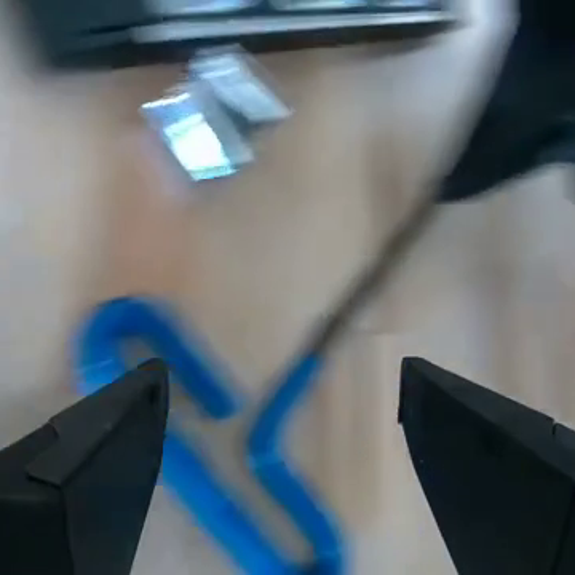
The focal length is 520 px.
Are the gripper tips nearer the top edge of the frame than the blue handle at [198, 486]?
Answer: Yes.
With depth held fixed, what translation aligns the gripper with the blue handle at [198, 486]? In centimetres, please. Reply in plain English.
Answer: Go 2.2cm to the left and 3.9cm down.
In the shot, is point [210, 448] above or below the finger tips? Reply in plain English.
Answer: In the shot, point [210, 448] is below the finger tips.
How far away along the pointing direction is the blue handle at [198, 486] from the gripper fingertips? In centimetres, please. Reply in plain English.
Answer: That'd be 1.3cm.
